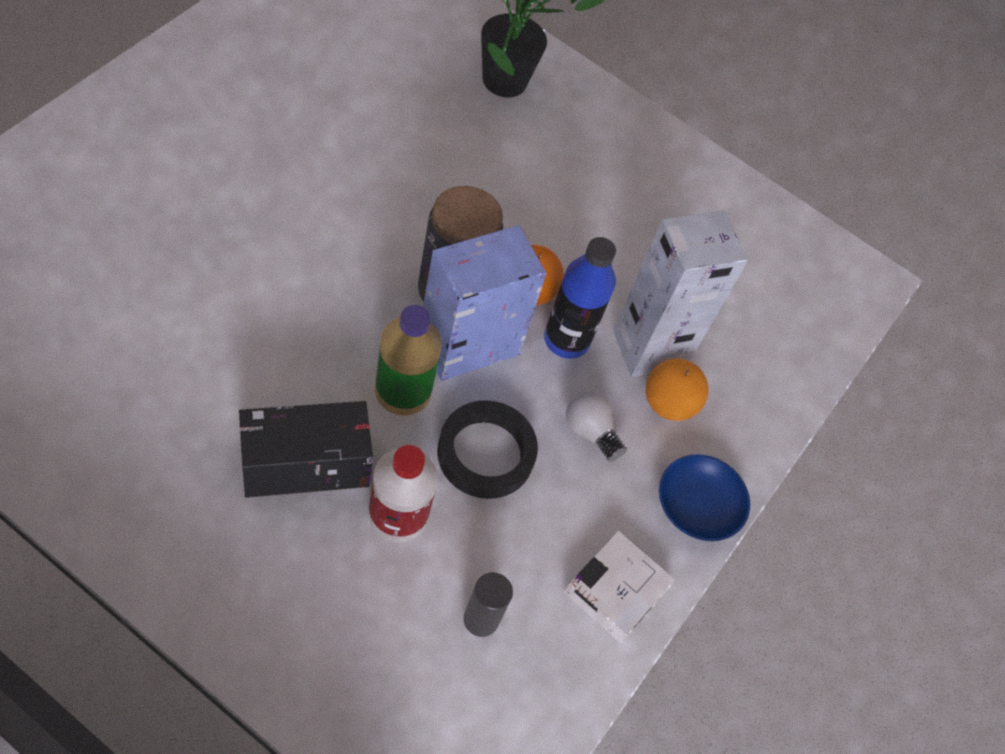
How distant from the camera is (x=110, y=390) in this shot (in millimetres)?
1222

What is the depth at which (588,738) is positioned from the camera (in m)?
1.118

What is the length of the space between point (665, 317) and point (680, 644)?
42.18 inches

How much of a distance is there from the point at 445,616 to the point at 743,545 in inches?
47.90

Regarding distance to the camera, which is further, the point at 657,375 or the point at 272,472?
the point at 657,375

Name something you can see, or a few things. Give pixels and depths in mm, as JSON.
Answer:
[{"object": "cylinder", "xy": [487, 604], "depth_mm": 1080}]

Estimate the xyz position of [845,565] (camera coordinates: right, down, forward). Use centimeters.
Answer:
(67.2, 37.0, 226.3)

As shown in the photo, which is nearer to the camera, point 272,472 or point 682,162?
point 272,472

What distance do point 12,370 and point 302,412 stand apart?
322mm

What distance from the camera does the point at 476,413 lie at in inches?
49.22

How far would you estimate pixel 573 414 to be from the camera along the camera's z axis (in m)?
1.253

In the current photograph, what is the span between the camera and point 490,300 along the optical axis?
1.180 meters

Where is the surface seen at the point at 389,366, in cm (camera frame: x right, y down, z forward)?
(-11.7, -1.1, 118.7)

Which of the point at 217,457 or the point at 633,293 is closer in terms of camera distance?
the point at 217,457

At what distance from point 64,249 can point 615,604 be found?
2.381ft

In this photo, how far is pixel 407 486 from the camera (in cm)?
110.1

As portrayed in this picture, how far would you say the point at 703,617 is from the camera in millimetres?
2163

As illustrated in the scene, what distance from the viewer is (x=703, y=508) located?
4.127ft
